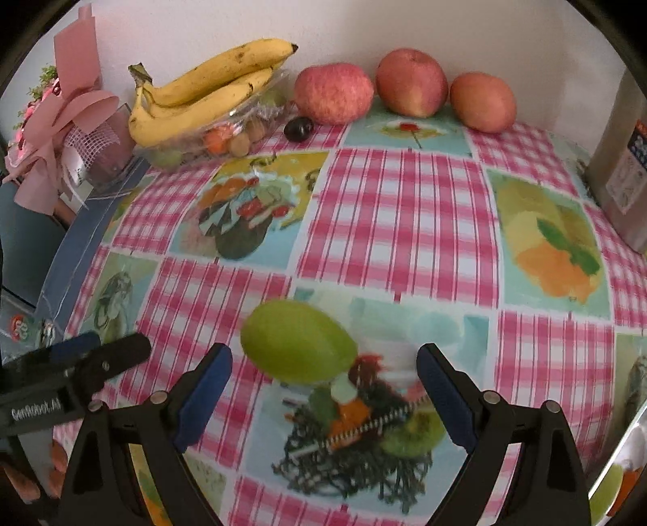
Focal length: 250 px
Question: Is the breadth of the green fruit smaller than 30 mm? (yes/no)
Answer: No.

Question: Which one's further back, the green fruit or the pink-checked tablecloth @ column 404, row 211?
Answer: The pink-checked tablecloth.

